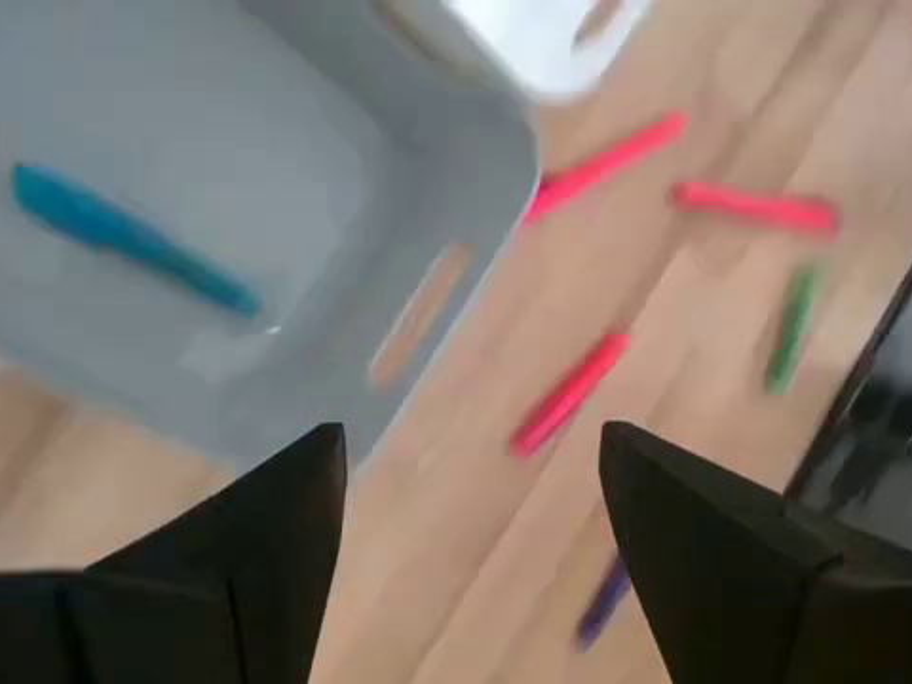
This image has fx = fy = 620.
1. how far to strafe and how far to raise or lower to aim at the blue marker
The horizontal and vertical correction to target the blue marker is 11.2 cm left and 1.7 cm up.
